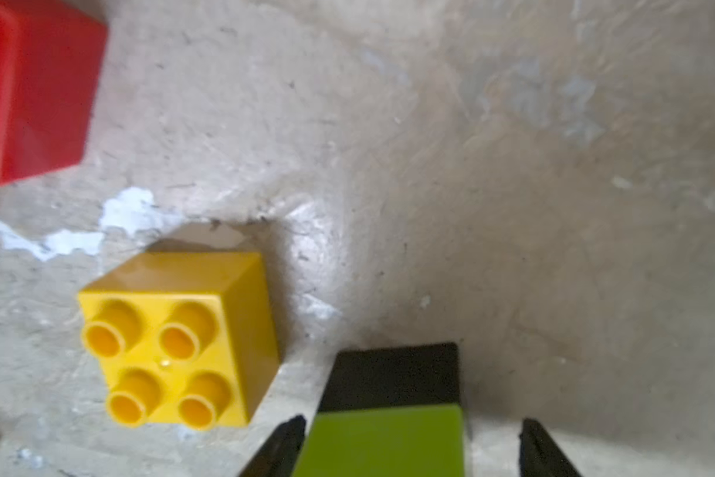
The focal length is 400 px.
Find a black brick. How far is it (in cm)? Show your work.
Location: (394, 376)
Edge pixels: (325, 386), (459, 372)
Size in pixels = √((459 - 325)² + (386 - 372)²) = 135 px
True size ≈ 3.1 cm
Depth = focal length × true size / size in pixels = 400 × 3.1 / 135 = 9.2 cm
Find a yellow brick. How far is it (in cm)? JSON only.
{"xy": [177, 341], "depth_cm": 8.1}
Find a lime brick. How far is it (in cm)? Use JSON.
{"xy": [379, 467], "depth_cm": 7.1}
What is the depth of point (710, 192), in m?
0.082
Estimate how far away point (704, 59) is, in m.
0.074
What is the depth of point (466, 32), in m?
0.077
